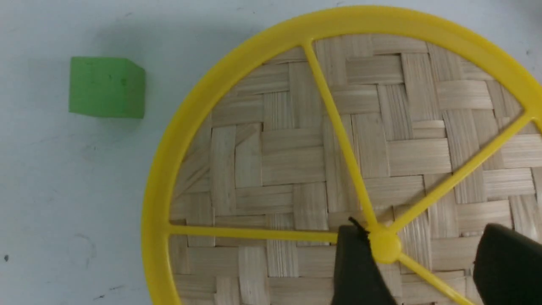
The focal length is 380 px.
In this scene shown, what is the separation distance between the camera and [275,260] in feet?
0.578

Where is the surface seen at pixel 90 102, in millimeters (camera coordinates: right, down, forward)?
(-112, -34, 236)

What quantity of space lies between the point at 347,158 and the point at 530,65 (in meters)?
0.184

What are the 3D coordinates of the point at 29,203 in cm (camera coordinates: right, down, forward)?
(-17.2, 3.3, 27.2)

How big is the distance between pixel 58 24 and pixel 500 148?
0.292 m

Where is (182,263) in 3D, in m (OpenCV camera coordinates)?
(-0.044, 0.051, 0.185)

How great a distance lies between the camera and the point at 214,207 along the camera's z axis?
183 mm

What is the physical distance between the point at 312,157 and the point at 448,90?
0.074 m

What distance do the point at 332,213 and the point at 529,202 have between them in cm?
9.1

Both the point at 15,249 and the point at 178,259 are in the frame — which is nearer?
the point at 178,259

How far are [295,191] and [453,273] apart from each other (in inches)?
3.12

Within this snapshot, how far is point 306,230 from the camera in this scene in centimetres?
17.5

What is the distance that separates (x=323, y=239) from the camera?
0.172 m

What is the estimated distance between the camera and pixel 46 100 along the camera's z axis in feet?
0.899

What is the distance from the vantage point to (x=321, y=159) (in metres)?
0.178

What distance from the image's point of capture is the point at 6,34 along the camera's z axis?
0.276 m

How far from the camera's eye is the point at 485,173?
17.8cm

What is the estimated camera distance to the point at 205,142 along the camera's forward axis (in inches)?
7.45

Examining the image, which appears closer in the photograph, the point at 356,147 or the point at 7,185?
the point at 356,147

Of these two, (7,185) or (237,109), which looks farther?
(7,185)

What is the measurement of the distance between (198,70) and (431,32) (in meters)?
0.155
